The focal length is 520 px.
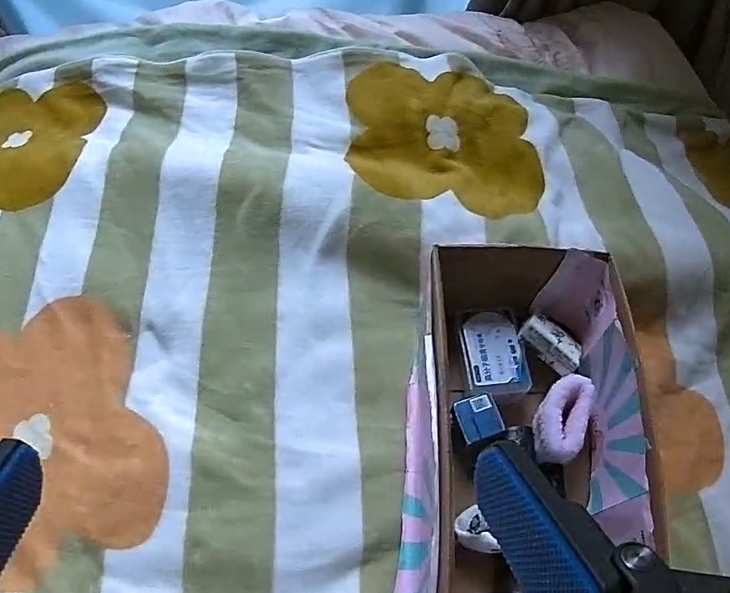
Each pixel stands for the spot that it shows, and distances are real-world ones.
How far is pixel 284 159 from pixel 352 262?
0.452ft

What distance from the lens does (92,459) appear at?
35.9cm

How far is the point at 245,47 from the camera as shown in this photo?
62.0cm

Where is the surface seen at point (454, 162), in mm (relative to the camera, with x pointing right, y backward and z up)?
(101, -544, 144)

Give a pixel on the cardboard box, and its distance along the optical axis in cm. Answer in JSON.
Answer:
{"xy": [438, 398], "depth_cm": 33.4}

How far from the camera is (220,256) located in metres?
0.47

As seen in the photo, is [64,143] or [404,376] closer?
[404,376]

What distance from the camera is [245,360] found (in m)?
0.42

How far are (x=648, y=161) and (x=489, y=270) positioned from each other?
0.38m

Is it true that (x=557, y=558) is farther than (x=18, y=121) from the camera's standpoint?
No

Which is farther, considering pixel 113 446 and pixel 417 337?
pixel 417 337

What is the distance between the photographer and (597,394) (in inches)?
15.59

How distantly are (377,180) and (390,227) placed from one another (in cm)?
6.0

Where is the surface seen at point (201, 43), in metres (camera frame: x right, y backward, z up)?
(-0.209, -0.616, 0.348)

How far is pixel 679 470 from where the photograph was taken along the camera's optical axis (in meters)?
0.39

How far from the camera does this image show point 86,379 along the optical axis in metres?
0.40

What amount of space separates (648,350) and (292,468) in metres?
0.35

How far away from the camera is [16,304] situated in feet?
1.43
